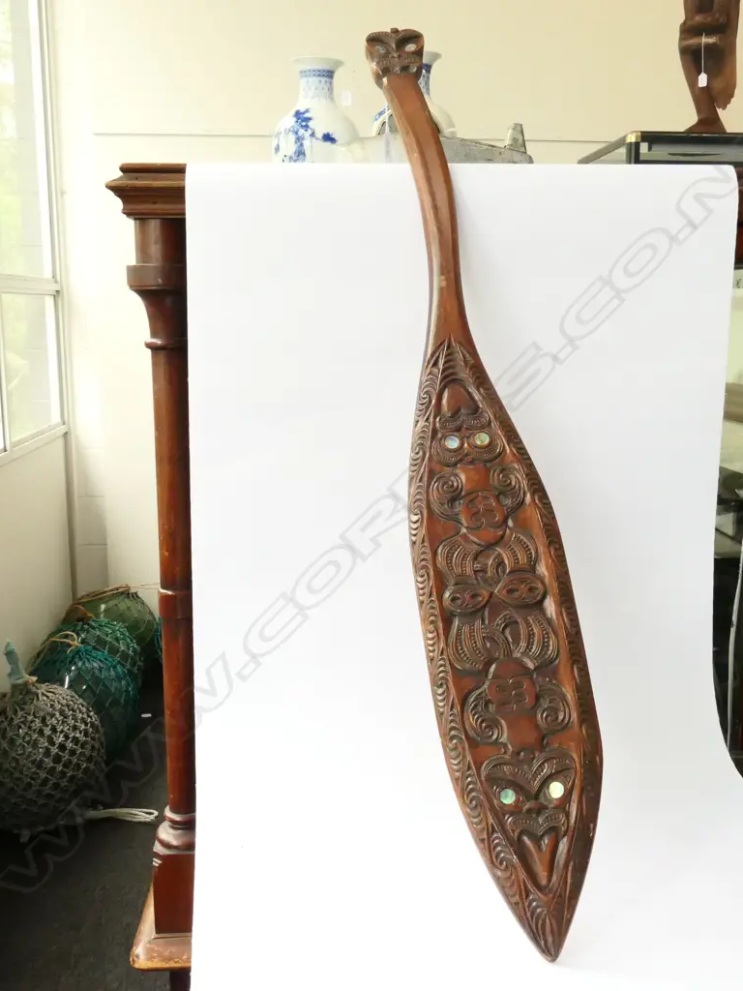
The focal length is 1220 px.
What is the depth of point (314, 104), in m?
1.962
